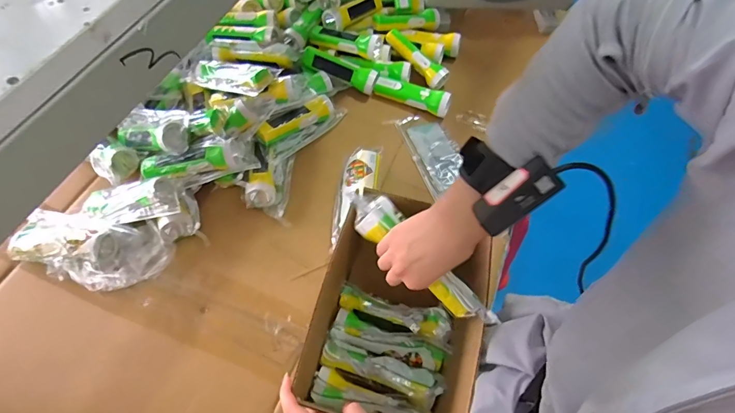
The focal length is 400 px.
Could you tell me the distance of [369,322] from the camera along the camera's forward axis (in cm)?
60.1

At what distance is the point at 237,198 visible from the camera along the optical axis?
29.13 inches

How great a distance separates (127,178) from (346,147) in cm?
41.7

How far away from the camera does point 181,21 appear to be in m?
0.275

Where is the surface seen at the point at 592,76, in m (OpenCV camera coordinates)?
(0.163, -0.095, 0.293)

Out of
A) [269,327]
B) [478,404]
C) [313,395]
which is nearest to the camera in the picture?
[478,404]

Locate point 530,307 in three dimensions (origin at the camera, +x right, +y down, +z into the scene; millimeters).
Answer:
(194, 120, 479)

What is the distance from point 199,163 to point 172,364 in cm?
33.6

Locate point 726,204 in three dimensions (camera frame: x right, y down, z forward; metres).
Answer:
(0.217, -0.001, 0.243)

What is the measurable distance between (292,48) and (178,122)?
0.957 feet

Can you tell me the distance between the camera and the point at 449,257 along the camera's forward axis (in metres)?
0.406

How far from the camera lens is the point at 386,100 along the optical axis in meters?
0.894

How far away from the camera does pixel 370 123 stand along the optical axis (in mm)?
870

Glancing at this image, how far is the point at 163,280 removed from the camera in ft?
2.198

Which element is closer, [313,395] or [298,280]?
[313,395]

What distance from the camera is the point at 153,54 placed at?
0.852 feet

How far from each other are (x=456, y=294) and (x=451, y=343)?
125 millimetres

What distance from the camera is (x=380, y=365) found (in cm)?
56.1

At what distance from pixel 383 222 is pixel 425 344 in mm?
222

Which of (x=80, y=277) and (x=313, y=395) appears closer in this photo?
(x=313, y=395)

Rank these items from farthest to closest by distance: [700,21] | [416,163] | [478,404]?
[416,163] > [478,404] > [700,21]

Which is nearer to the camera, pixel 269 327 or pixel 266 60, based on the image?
pixel 269 327

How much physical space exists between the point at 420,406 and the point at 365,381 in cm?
8.1
